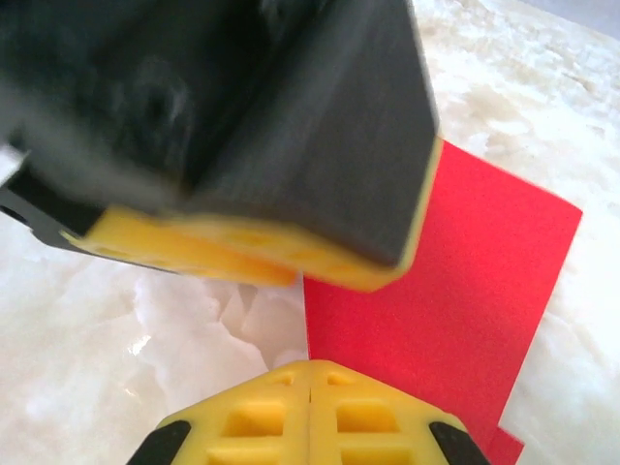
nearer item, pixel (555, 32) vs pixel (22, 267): Pixel (22, 267)
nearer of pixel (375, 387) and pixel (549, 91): Pixel (375, 387)
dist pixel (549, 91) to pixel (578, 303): 7 inches
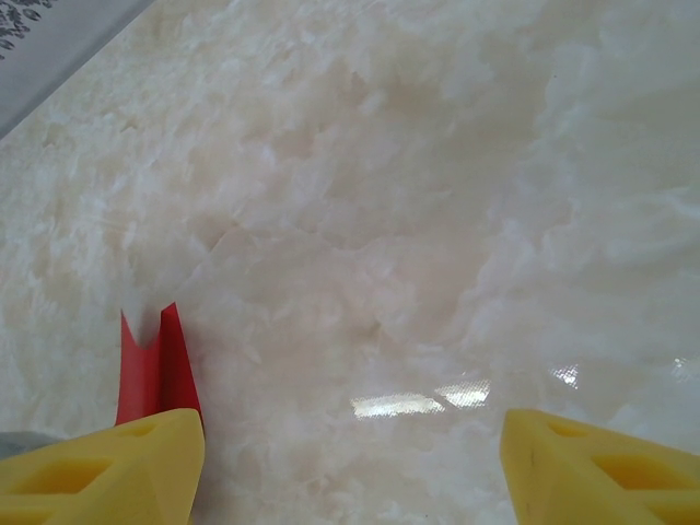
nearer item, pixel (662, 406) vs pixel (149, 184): Pixel (662, 406)
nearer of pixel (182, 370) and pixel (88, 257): Pixel (182, 370)
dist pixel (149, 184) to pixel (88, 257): 4 inches
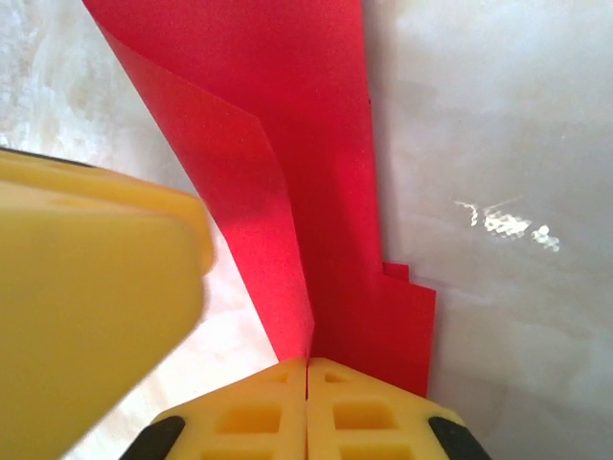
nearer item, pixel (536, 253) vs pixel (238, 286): Pixel (536, 253)
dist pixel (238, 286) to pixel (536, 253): 3 inches
